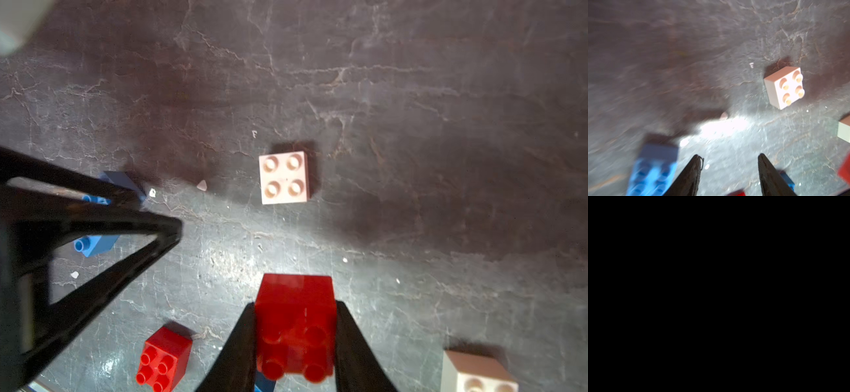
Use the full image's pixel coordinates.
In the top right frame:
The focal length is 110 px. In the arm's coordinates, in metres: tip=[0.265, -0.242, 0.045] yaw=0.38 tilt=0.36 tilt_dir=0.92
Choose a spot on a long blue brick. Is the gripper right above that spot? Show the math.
Long blue brick: pixel (653, 168)
Going straight down, the gripper lands at: (719, 135)
Offset right in the picture ~ -0.062 m
Offset up in the picture ~ -0.004 m
Picture right, in the arm's axes = (cos(yaw), sin(yaw)) = (cos(0.38), sin(0.38)) = (0.929, 0.371)
Picture up, in the arm's axes = (-sin(yaw), cos(yaw)) = (-0.371, 0.929)
Move = offset right * picture right + offset up * picture up = -0.062 * (0.929, 0.371) + (-0.004) * (-0.371, 0.929) = (-0.056, -0.027) m
New position = tip + move = (0.265, -0.242) + (-0.056, -0.027) = (0.209, -0.269) m
Length of the move = sqrt((-0.056)**2 + (-0.027)**2) = 0.062 m
Lined up (within 0.02 m)? 0.062 >= 0.02, so no
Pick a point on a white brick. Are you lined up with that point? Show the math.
White brick: pixel (784, 87)
Going straight down, the gripper lands at: (719, 135)
Offset right in the picture ~ 0.063 m
Offset up in the picture ~ 0.052 m
Picture right, in the arm's axes = (cos(yaw), sin(yaw)) = (cos(0.38), sin(0.38)) = (0.929, 0.371)
Picture up, in the arm's axes = (-sin(yaw), cos(yaw)) = (-0.371, 0.929)
Move = offset right * picture right + offset up * picture up = 0.063 * (0.929, 0.371) + 0.052 * (-0.371, 0.929) = (0.039, 0.072) m
New position = tip + move = (0.265, -0.242) + (0.039, 0.072) = (0.304, -0.170) m
Length of the move = sqrt(0.039**2 + 0.072**2) = 0.082 m
Lined up (within 0.02 m)? 0.082 >= 0.02, so no
